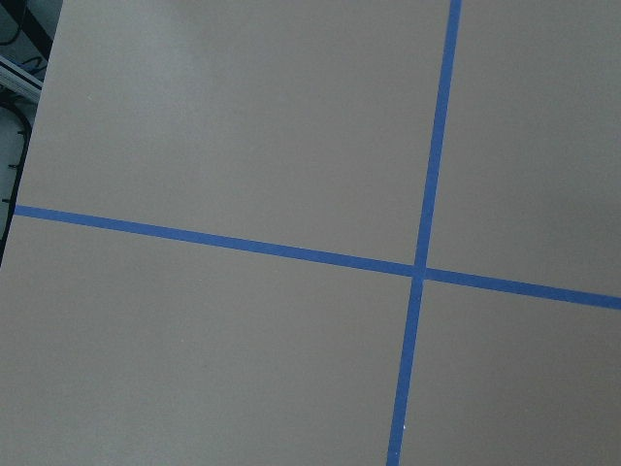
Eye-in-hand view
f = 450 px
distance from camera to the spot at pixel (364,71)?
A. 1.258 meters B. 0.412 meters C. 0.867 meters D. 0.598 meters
B
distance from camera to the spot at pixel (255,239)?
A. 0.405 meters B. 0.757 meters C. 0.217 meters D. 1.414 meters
A
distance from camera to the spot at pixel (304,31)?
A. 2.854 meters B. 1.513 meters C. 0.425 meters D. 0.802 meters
C
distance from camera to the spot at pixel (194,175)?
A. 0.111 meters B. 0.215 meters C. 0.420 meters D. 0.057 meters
C
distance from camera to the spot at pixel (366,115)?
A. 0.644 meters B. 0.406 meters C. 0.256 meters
B
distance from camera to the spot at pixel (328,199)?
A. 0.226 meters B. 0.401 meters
B
